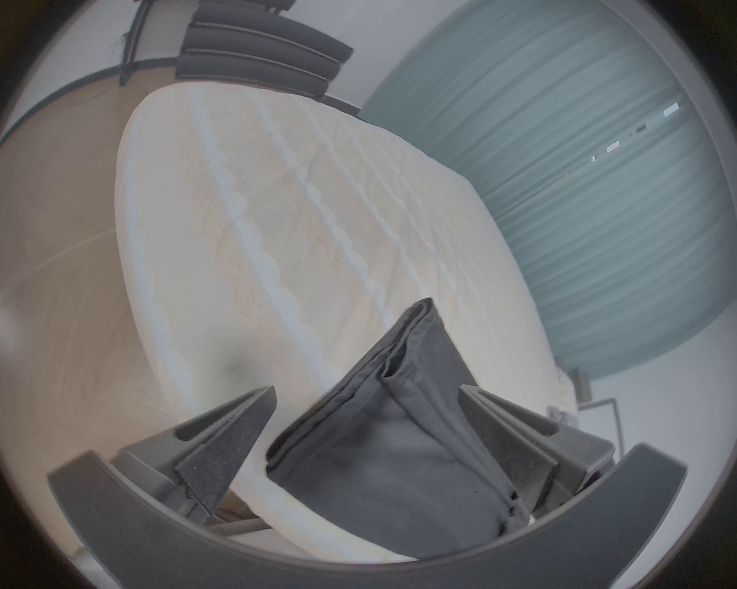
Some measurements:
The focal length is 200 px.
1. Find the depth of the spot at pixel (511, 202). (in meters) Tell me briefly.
The distance from the camera to the spot at pixel (511, 202) is 1.179 m.
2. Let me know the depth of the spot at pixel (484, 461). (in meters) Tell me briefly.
The spot at pixel (484, 461) appears at a camera distance of 0.179 m.
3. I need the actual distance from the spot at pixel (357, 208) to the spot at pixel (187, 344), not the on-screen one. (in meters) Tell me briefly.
Going straight from the spot at pixel (357, 208) to the spot at pixel (187, 344) covers 0.200 m.
